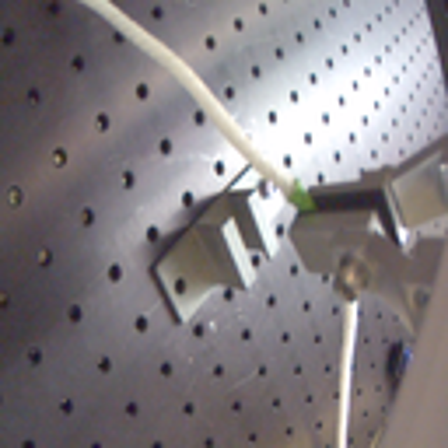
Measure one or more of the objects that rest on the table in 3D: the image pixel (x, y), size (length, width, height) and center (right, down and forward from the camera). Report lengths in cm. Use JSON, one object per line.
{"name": "metal bracket", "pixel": [215, 250], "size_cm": [8.6, 3.1, 2.9], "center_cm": [0.6, 0.5, 20.1]}

